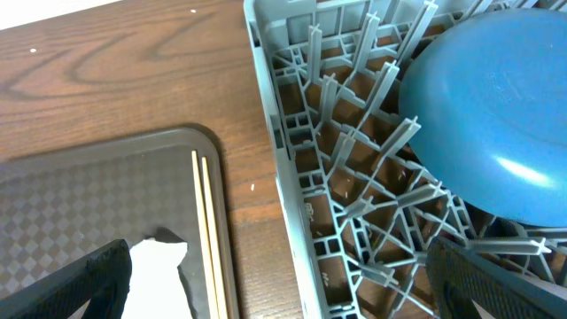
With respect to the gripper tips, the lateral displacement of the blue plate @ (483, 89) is 15.5 cm right.
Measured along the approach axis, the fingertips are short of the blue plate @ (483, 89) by 15.1 cm.
